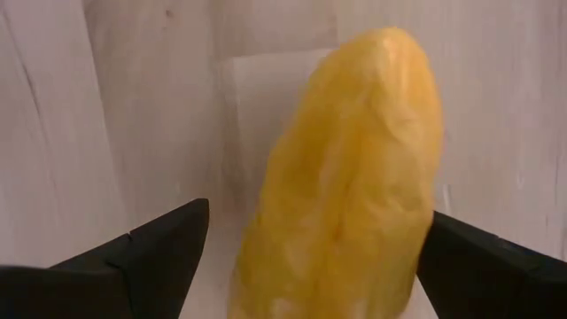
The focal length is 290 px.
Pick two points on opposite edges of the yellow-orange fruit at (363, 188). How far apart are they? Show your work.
True size ≈ 4.7 cm
Edges: (268, 160), (433, 209)
Size in the image = sqrt((433 - 268)^2 + (209 - 160)^2) = 172 px
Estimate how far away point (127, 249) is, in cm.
6.5
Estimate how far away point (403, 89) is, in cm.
6.6
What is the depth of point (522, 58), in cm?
11.0
